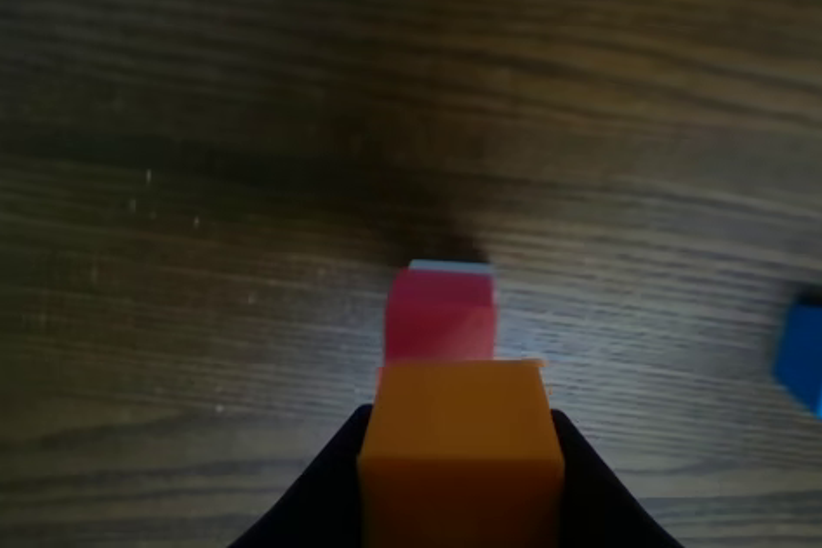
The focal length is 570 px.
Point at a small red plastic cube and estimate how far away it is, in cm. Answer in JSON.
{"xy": [440, 314], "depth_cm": 13.0}
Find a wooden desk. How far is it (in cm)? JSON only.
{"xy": [171, 131], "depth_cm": 17.1}
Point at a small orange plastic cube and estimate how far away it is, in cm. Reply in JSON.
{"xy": [461, 453], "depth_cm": 7.2}
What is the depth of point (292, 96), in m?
0.17
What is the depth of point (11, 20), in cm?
16.5
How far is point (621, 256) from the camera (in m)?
0.18
